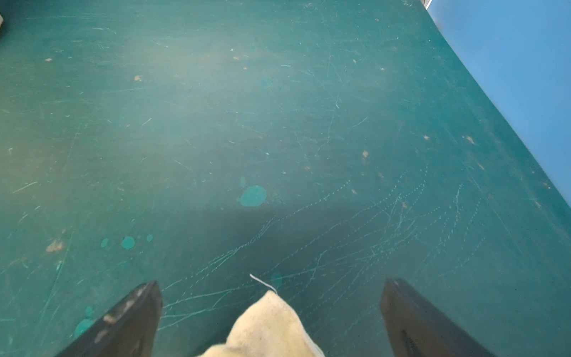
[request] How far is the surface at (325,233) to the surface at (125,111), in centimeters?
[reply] It comes to 19.6 cm.
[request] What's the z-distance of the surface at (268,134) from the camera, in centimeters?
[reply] 20.9 cm, roughly.
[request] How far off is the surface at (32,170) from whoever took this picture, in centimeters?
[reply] Approximately 16.4 cm.
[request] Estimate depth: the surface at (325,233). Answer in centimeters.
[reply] Looks like 17.5 cm.
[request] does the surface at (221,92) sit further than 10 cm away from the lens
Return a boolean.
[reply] true
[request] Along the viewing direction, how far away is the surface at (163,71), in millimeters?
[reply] About 230 mm.
